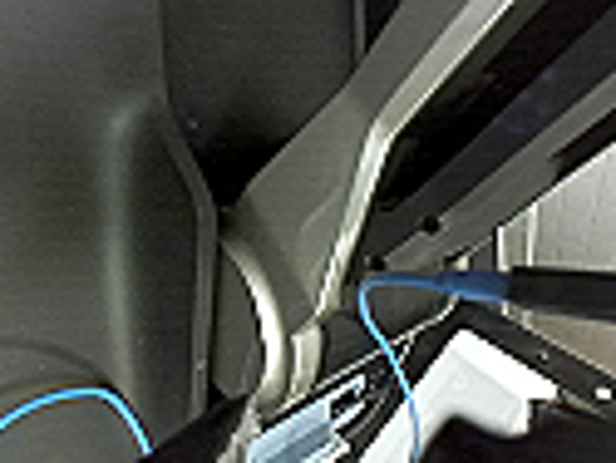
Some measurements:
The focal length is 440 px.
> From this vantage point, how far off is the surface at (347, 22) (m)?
The surface at (347, 22) has a depth from the camera of 0.35m.
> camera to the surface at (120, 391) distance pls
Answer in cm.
The camera sees the surface at (120, 391) at a depth of 26cm.
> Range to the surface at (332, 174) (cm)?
The camera sees the surface at (332, 174) at a depth of 19cm.
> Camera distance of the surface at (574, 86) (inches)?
The range from the camera to the surface at (574, 86) is 5in.
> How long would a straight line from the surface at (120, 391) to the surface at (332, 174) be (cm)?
Going straight from the surface at (120, 391) to the surface at (332, 174) covers 19cm.
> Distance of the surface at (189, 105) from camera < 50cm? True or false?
true
